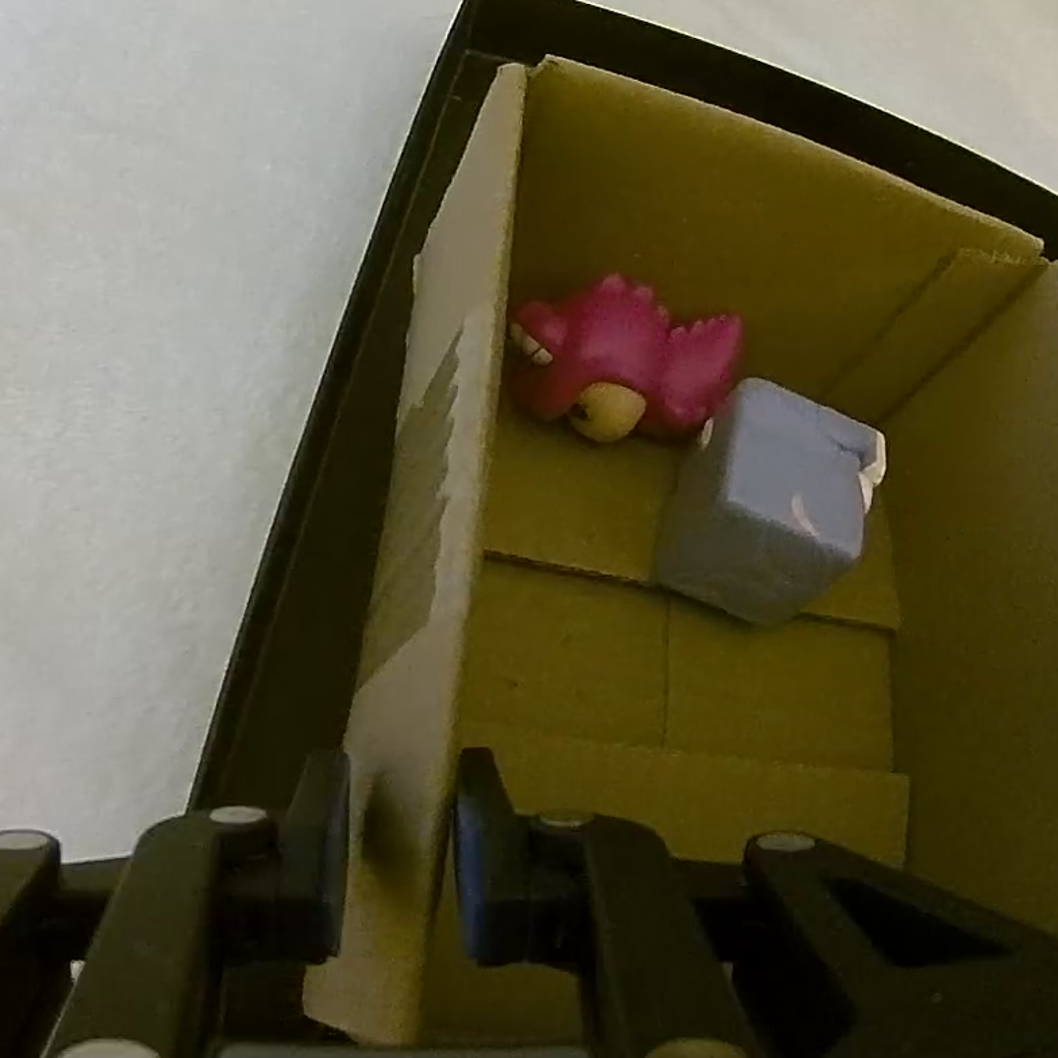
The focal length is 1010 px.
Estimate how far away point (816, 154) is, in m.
0.202
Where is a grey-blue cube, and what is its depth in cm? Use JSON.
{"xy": [770, 515], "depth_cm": 21.5}
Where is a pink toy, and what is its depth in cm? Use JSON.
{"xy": [622, 360], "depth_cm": 24.1}
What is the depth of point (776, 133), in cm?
20.2
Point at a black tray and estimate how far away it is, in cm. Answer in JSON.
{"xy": [299, 499], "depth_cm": 24.2}
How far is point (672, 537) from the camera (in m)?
0.241
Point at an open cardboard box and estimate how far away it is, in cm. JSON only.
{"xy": [1014, 576], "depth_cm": 20.7}
